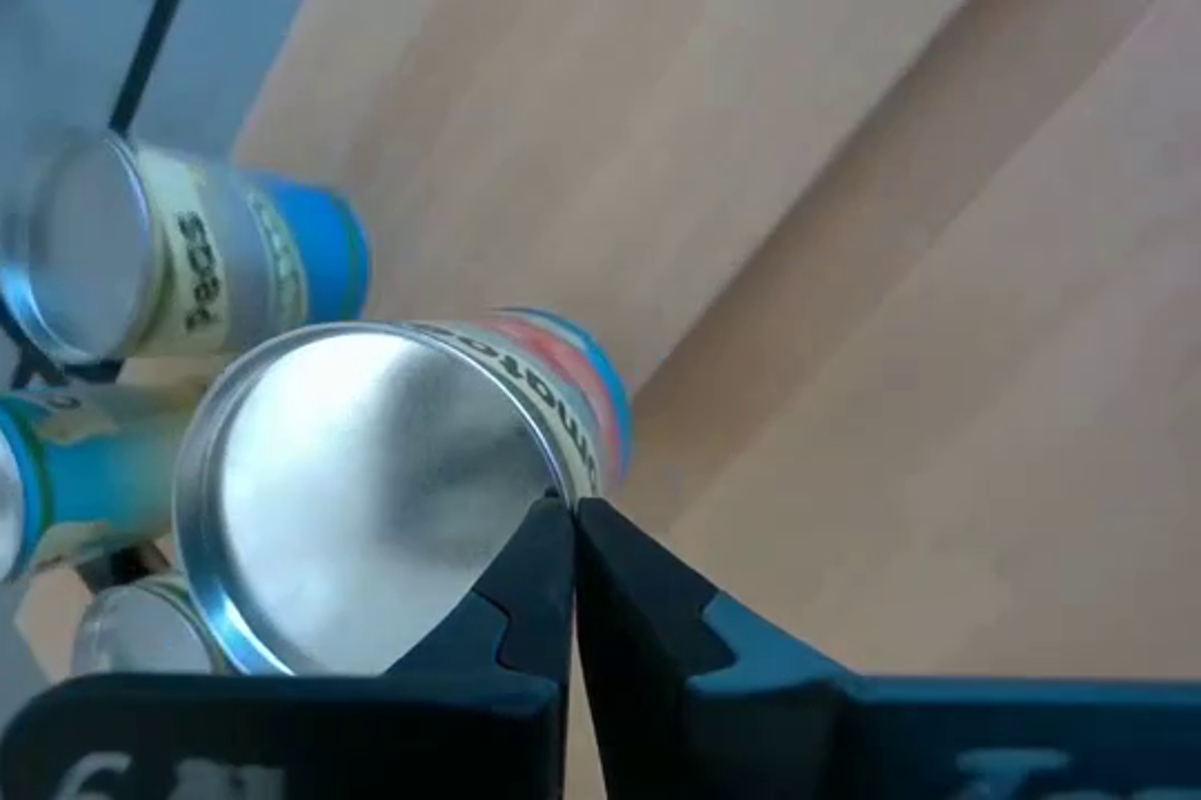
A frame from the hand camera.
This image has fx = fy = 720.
If the silver-grey lid seen at (78,265) must leave the photo by the nearest side, which way does it travel, left or right?
=> left
Of the two sideways gaps around the near-edge can seen at (38,470), is the gap to the left border the smaller one?
=> yes
Does the right half of the photo contain less or more of the near-edge can seen at (38,470) than the left half?
=> less
